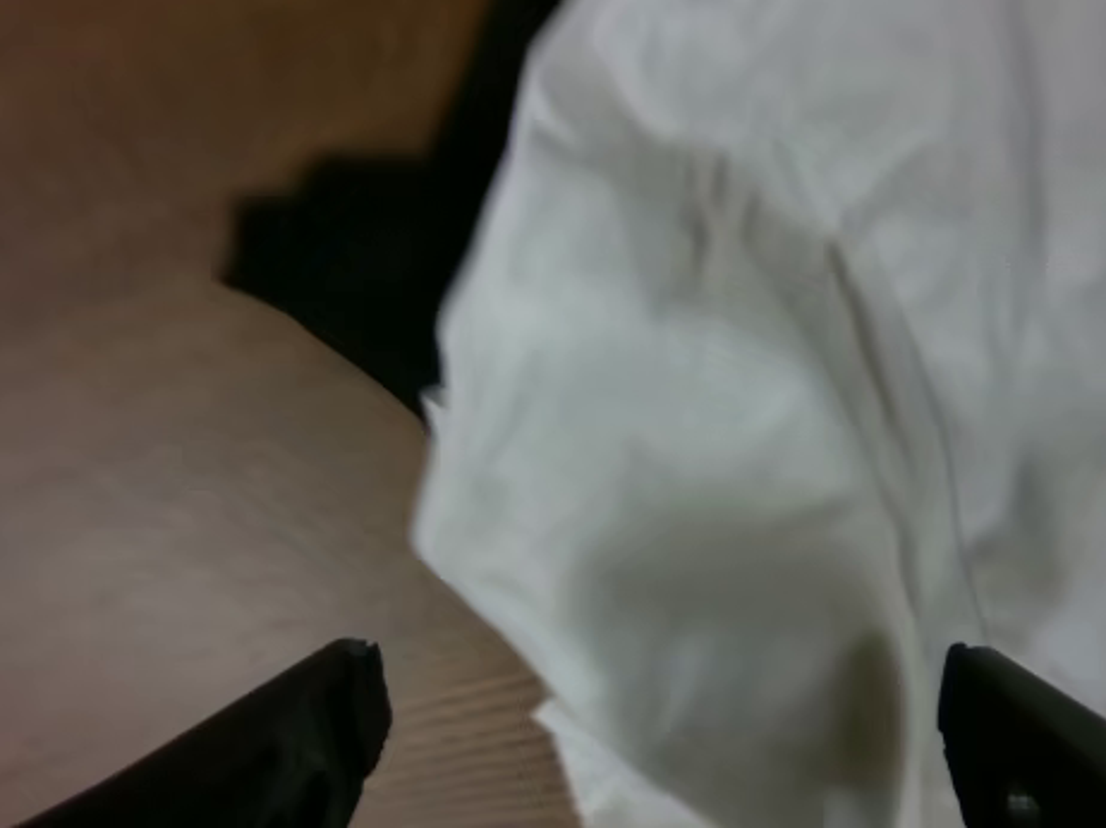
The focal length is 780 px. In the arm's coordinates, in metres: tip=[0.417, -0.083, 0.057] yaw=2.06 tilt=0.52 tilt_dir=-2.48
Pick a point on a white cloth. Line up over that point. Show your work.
White cloth: pixel (949, 278)
Spot straight below the gripper: (696, 588)
Offset right in the picture ~ 0.053 m
Offset up in the picture ~ 0.065 m
Picture right, in the arm's axes = (cos(yaw), sin(yaw)) = (cos(2.06), sin(2.06)) = (-0.470, 0.883)
Picture up, in the arm's axes = (-sin(yaw), cos(yaw)) = (-0.883, -0.470)
Move = offset right * picture right + offset up * picture up = 0.053 * (-0.470, 0.883) + 0.065 * (-0.883, -0.470) = (-0.082, 0.016) m
Goal = tip + move = (0.417, -0.083) + (-0.082, 0.016) = (0.335, -0.067) m
Distance to move = sqrt((-0.082)**2 + 0.016**2) = 0.084 m
Already lined up (within 0.02 m)? 0.084 >= 0.02, so no
